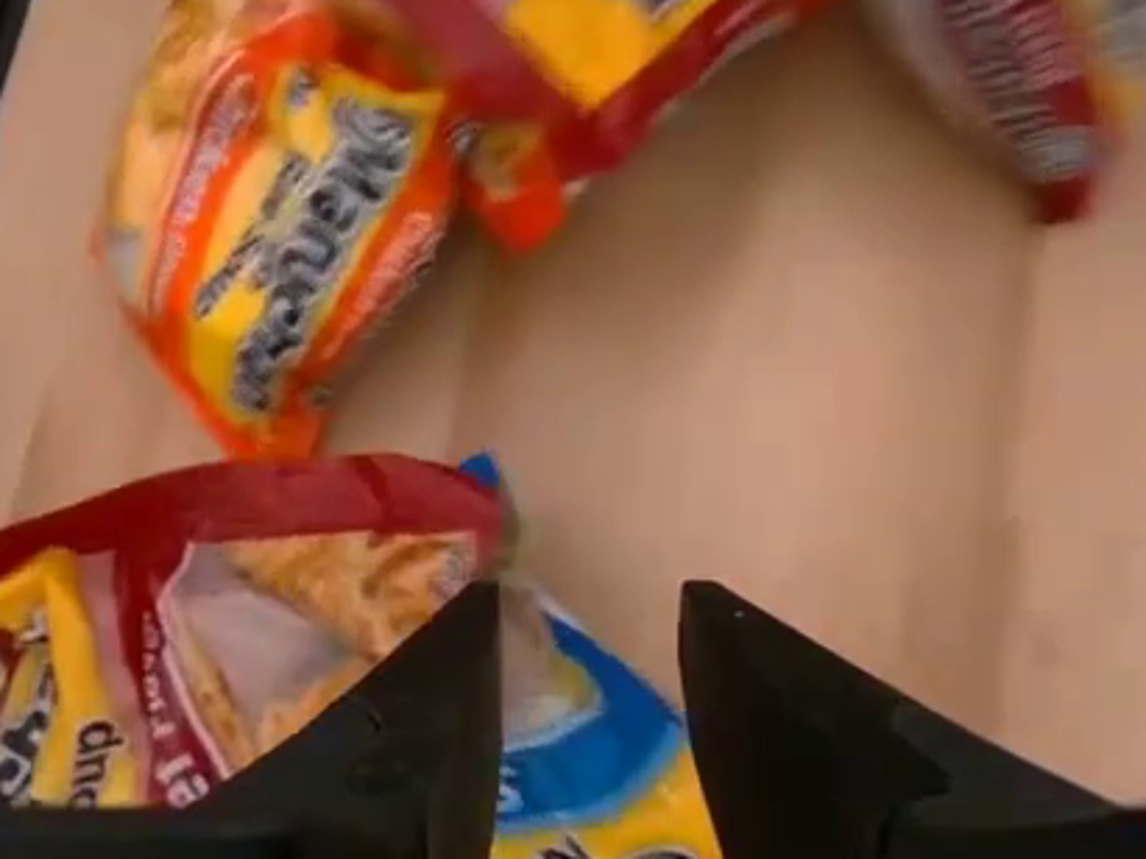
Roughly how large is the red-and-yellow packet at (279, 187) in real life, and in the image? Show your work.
Real span ≈ 10.5 cm
Edge pixels: (197, 408), (340, 26)
Apparent span = √((340 − 197)² + (408 − 26)²) = 408 px
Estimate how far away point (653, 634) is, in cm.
21.3
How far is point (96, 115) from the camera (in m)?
0.30
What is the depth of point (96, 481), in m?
0.26
